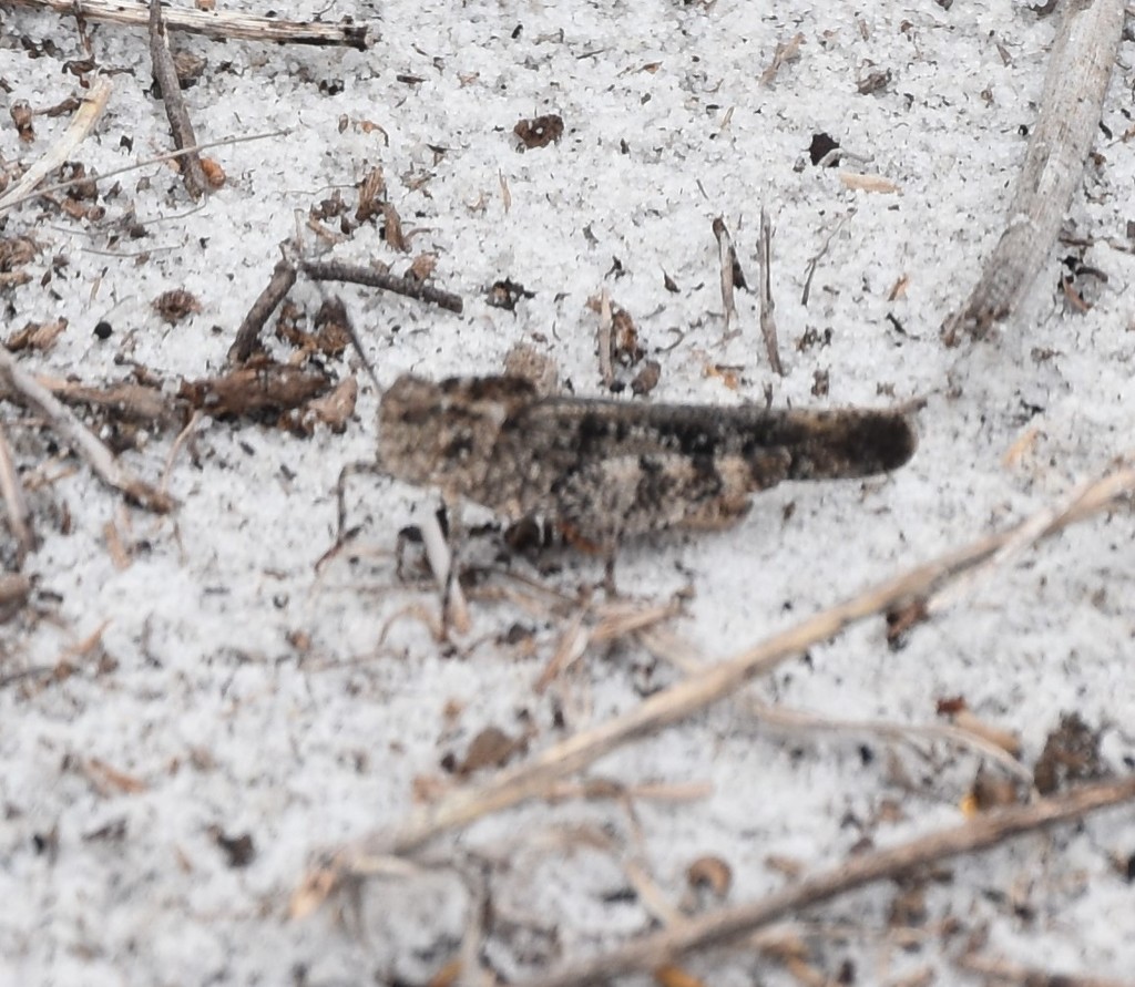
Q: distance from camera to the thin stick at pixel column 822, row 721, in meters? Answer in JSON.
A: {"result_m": 0.092}
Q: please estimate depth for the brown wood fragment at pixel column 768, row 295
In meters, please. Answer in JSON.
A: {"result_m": 0.114}
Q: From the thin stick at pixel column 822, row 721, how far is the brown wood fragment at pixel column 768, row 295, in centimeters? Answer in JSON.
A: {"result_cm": 3.2}
